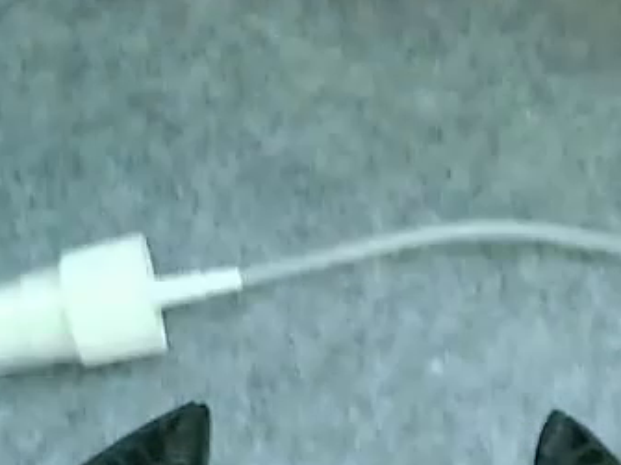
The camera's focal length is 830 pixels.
I need to know if point (518,132) is closer than 40cm to the camera. True or false? Answer: True
Tell me the distance from the viewpoint to point (534,371). (in cm) A rough figure will do. Answer: 18
Point (518,132) and point (342,208): distance? (in cm) A rough figure will do. Answer: 4
How far off is point (486,423) from point (577,149)? (in cm) A rough figure will do. Answer: 7
